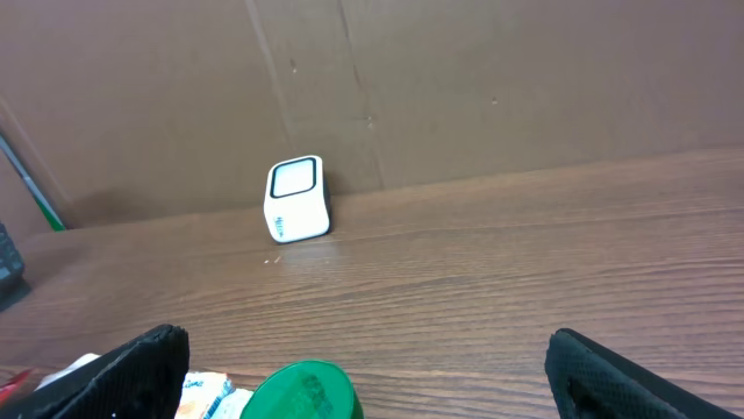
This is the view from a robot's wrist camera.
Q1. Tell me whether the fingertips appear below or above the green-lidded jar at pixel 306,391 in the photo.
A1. Above.

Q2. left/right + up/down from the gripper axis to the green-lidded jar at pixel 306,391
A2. Left 3.4 cm, down 10.2 cm.

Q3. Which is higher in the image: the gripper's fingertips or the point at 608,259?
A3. The point at 608,259.

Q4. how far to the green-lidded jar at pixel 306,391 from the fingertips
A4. 12.8 cm.

